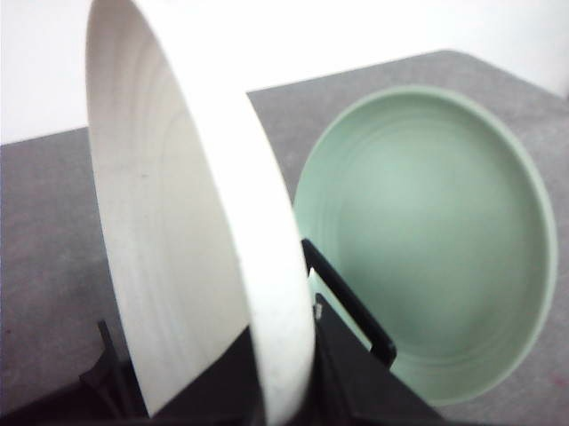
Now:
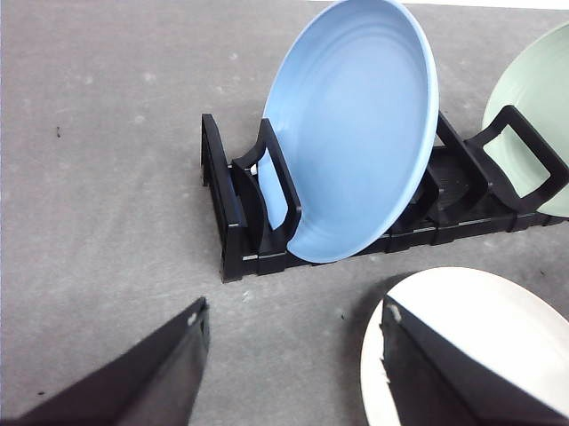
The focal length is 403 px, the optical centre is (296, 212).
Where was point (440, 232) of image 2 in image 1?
out of view
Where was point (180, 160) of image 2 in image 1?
out of view
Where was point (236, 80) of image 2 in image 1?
out of view
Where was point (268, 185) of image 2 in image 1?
out of view
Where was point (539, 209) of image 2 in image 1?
hidden
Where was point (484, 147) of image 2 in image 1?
hidden
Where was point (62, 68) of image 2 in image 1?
out of view
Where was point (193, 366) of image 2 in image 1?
on the gripper
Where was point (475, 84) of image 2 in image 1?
hidden
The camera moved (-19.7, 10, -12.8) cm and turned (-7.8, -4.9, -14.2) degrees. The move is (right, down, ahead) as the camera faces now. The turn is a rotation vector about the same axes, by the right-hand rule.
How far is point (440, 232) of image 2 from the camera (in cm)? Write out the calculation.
Same point in image 1: out of view, so can't triangulate
Estimated depth ≈ 38.8 cm
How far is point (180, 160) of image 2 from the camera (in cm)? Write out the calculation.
Same point in image 1: out of view, so can't triangulate
Estimated depth ≈ 41.5 cm
